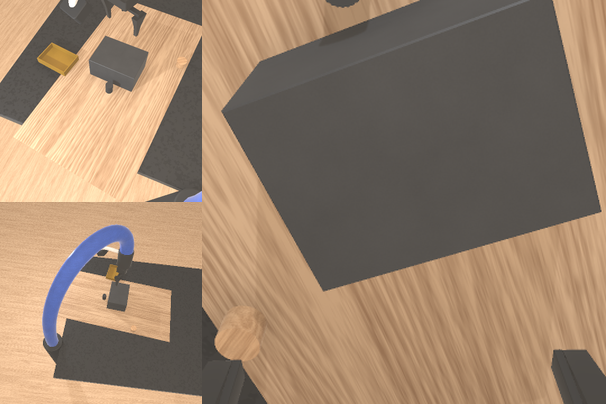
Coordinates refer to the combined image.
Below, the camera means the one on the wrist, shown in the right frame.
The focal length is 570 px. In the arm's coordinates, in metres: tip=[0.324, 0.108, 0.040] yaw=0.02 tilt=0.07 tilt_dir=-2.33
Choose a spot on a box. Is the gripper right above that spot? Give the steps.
Box: at (417, 136)
Going straight down, the gripper lands at: (405, 155)
Gap right in the image ≈ 0.005 m
Gap up in the image ≈ 0.009 m
Image right, in the arm's axes = (cos(yaw), sin(yaw)) = (cos(0.02), sin(0.02)) = (1.000, 0.020)
Image up, in the arm's axes = (-sin(yaw), cos(yaw)) = (-0.020, 1.000)
Move = gap right × image right + gap up × image up = 0.005 × (1.000, 0.020) + 0.009 × (-0.020, 1.000) = (0.005, 0.009) m
Target = tip + move = (0.324, 0.108) + (0.005, 0.009) = (0.329, 0.117) m
Distance to move = √(0.005² + 0.009²) = 0.010 m
Lined up (within 0.02 m)? 0.010 < 0.02, so yes
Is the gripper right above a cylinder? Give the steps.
Cylinder: at (241, 334)
Going straight down, the gripper lands at: (405, 155)
Gap right in the image ≈ -0.103 m
Gap up in the image ≈ -0.145 m
Image right, in the arm's axes = (cos(yaw), sin(yaw)) = (cos(0.02), sin(0.02)) = (1.000, 0.020)
Image up, in the arm's axes = (-sin(yaw), cos(yaw)) = (-0.020, 1.000)
Move = gap right × image right + gap up × image up = -0.103 × (1.000, 0.020) + (-0.145) × (-0.020, 1.000) = (-0.100, -0.147) m
Target = tip + move = (0.324, 0.108) + (-0.100, -0.147) = (0.224, -0.039) m
Distance to move = √((-0.100)² + (-0.147)²) = 0.178 m
Lined up (within 0.02 m)? 0.178 ≥ 0.02, so no
